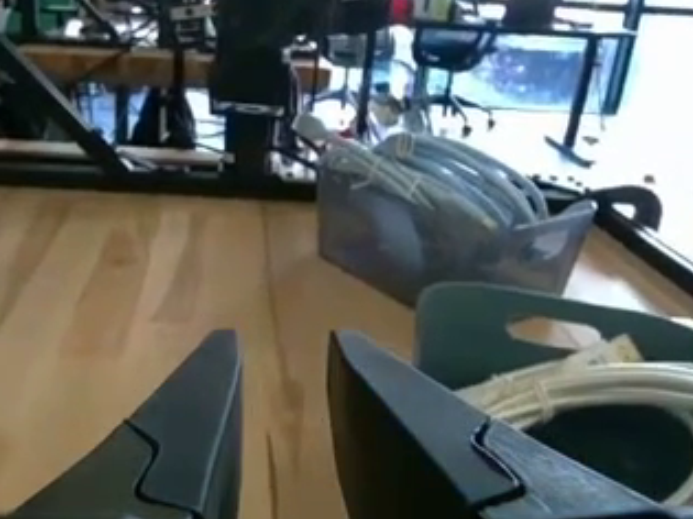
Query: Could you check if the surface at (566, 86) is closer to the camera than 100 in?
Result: no
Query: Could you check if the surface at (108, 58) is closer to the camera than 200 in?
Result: yes
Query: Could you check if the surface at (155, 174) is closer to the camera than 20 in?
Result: no
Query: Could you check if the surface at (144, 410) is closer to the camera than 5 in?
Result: yes
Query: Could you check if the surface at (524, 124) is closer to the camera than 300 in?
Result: yes
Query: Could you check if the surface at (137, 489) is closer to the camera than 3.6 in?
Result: yes
